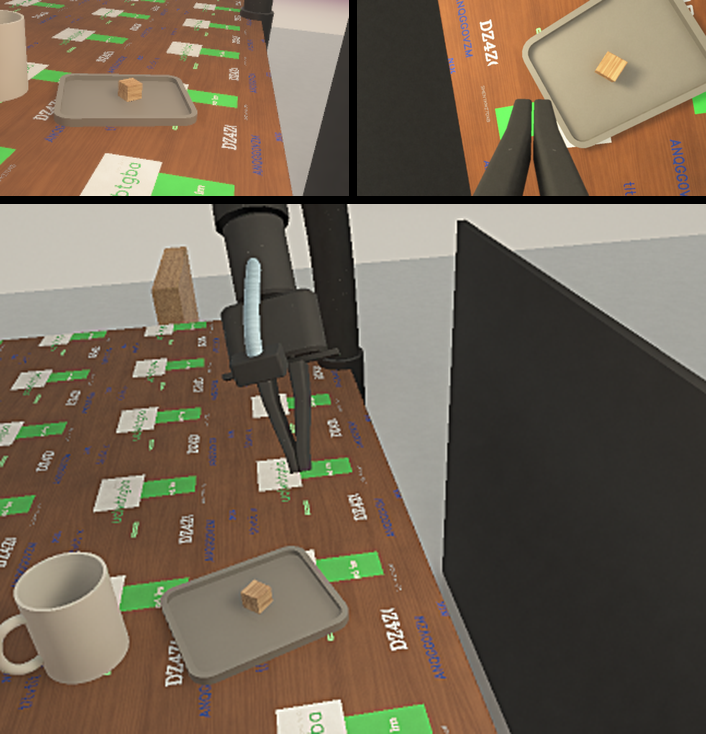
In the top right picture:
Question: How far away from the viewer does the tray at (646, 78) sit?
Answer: 23.0 cm

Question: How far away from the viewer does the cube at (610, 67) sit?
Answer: 21.6 cm

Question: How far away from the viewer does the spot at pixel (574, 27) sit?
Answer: 24.4 cm

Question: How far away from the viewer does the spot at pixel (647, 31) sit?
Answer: 22.8 cm

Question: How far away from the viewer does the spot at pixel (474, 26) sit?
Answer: 27.5 cm

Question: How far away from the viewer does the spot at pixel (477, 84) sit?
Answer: 27.6 cm

